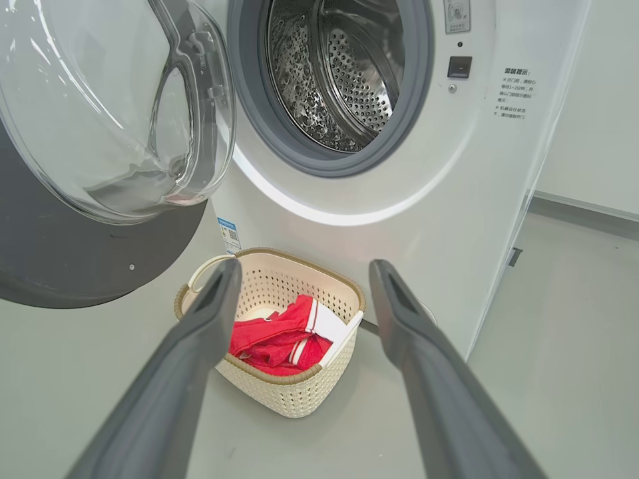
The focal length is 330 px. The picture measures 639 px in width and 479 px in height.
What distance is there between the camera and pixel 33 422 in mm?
470

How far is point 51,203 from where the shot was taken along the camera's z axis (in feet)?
0.88

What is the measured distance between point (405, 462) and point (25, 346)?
2.475 feet

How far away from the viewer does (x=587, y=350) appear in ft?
1.93

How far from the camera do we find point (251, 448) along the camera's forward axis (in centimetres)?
45.5

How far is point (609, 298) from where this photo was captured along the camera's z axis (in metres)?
0.69

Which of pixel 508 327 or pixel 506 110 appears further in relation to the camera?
pixel 508 327

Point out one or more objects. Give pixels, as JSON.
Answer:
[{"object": "drum", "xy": [332, 72]}]

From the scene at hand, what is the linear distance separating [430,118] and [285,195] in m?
0.28

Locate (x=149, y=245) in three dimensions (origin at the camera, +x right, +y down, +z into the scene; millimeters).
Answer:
(-214, 7, 393)

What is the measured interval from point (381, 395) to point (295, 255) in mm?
281

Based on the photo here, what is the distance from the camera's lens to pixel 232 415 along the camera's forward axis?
1.633 ft

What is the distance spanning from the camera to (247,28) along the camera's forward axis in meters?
0.51

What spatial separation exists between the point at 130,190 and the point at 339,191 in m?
0.31

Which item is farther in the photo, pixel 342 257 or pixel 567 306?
pixel 567 306

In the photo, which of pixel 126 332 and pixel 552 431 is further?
pixel 126 332

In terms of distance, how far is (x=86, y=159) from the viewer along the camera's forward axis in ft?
0.93

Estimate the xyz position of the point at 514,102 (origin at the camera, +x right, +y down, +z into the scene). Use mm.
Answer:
(188, -132, 339)
